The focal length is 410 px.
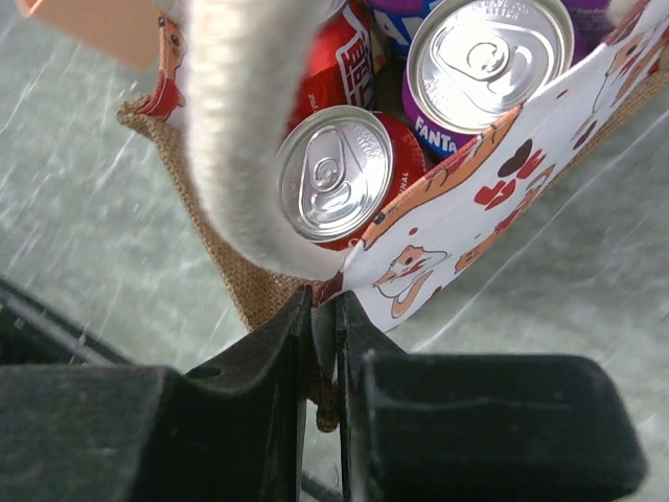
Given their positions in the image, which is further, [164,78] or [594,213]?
[594,213]

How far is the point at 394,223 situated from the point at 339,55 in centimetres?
8.5

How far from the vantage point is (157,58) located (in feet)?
1.086

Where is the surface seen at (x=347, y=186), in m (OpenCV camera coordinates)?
(0.002, -0.023, 0.152)

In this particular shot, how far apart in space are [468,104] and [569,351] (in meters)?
0.165

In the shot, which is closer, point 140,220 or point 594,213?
point 594,213

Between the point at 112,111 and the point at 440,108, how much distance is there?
1.036 ft

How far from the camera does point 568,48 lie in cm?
12.6

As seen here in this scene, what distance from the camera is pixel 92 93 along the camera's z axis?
35.5 cm

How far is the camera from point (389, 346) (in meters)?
0.094

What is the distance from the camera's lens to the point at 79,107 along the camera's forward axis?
360mm

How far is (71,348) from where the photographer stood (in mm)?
359

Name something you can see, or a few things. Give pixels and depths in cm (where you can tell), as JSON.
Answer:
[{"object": "red can", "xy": [335, 173], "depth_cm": 15.4}, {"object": "white handle", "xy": [246, 126]}, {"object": "printed panel", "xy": [471, 198], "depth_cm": 13.7}, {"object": "purple Fanta can", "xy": [487, 59], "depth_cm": 13.4}]

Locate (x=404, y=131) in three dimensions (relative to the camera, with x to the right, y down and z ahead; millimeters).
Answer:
(23, -44, 155)

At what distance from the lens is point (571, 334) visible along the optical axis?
0.230 m

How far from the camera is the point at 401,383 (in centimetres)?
3.2

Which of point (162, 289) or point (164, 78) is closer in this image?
point (164, 78)

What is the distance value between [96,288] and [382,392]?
0.382 metres
